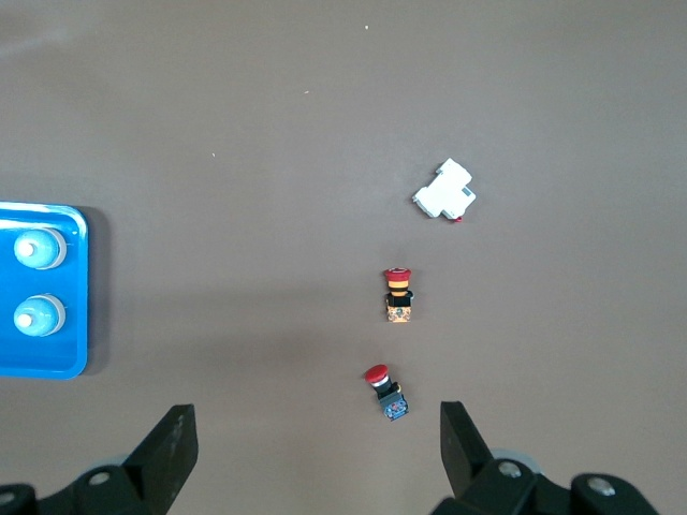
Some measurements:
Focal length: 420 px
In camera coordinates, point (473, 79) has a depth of 60.6 cm.
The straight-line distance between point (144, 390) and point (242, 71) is 51.7 cm.
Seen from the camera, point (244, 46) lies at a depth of 60.8 cm.
